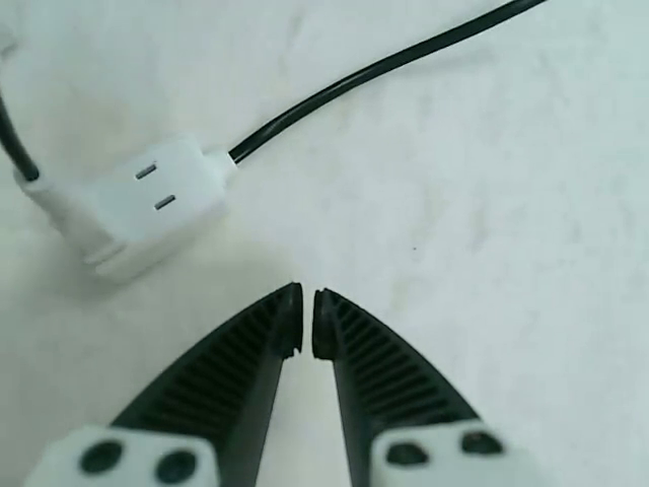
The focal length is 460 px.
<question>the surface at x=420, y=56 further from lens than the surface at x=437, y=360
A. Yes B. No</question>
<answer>A</answer>
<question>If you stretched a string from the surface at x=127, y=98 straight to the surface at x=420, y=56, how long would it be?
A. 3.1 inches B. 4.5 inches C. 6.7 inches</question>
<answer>B</answer>
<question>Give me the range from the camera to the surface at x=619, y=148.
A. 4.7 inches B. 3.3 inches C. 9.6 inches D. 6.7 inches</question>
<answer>D</answer>
